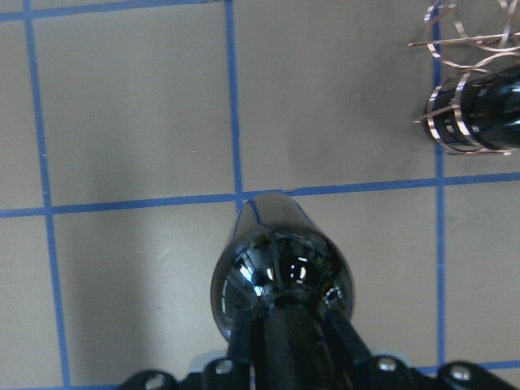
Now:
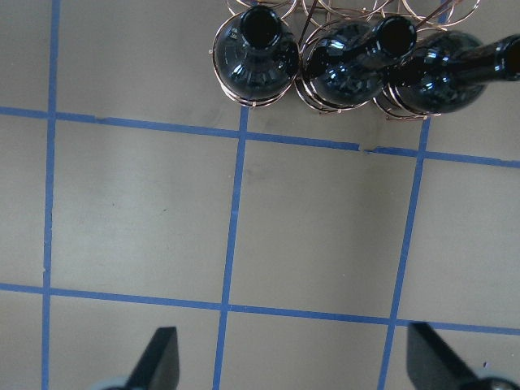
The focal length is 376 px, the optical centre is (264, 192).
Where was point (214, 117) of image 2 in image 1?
[408, 168]
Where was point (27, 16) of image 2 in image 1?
[204, 101]
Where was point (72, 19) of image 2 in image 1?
[250, 95]
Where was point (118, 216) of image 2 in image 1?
hidden
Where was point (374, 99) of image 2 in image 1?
out of view
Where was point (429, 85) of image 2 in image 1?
out of view
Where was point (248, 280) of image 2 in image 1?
[465, 335]
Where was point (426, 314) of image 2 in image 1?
out of view
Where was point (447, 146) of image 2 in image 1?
out of view
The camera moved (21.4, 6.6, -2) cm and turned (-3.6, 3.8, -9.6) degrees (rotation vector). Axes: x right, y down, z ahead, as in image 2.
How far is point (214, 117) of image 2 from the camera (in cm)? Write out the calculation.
In image 1: (408, 168)
Lens distortion: small
Corrected for the turn = (408, 168) rotated by (3.6, -3.8, 9.6) degrees = (385, 167)
Shift in x = 385 - 214 = 171 px
Pixels from centre = 385 - 264 = 121 px
Depth = (focal length * move right - pixels from centre * move ahead) / shift = (376 * 21.4 - 121 * (-2)) / 171 = (8046.4 - (-242)) / 171 = 8288.4 / 171 = 48.5 cm
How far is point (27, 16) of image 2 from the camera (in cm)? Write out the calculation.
In image 1: (204, 101)
Lens distortion: small
Corrected for the turn = (204, 101) rotated by (3.6, -3.8, 9.6) degrees = (195, 63)
Shift in x = 195 - 27 = 168 px
Pixels from centre = 195 - 264 = -69 px
Depth = (focal length * move right - pixels from centre * move ahead) / shift = (376 * 21.4 - (-69) * (-2)) / 168 = (8046.4 - 138) / 168 = 7908.4 / 168 = 47.1 cm
